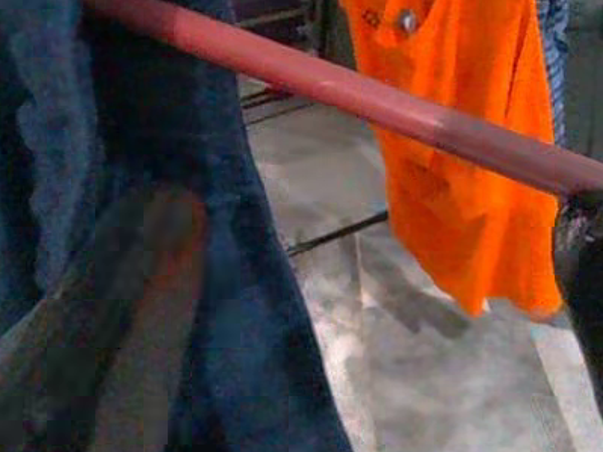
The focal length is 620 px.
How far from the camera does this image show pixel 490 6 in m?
0.667

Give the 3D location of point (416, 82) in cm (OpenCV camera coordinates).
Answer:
(14.9, -18.7, 76.8)

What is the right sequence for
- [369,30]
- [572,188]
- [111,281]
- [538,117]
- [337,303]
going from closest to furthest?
[111,281]
[572,188]
[538,117]
[369,30]
[337,303]

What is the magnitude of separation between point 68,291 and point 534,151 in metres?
0.079

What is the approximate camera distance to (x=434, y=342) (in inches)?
41.35

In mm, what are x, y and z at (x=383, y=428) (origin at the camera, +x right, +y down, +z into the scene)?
(125, 306, 939)

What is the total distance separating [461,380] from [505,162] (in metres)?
0.943

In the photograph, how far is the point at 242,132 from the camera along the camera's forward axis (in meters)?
0.140

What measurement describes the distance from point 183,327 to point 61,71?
0.053 m

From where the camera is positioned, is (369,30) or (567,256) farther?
(369,30)

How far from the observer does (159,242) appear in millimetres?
81

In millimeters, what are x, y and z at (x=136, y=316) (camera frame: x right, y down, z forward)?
(-18, 10, 70)

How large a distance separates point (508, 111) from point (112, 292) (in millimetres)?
704

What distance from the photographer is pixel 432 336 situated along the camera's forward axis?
1059 millimetres

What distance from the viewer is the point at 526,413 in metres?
0.922

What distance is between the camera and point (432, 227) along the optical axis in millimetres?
920

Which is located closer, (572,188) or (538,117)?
(572,188)

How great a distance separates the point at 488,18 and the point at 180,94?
0.629 m

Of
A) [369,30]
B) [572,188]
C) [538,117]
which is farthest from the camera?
[369,30]

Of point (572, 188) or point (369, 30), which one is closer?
point (572, 188)

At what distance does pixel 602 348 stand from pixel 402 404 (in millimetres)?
931

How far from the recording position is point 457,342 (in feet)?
3.423

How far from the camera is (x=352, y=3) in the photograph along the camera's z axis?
86.4 cm
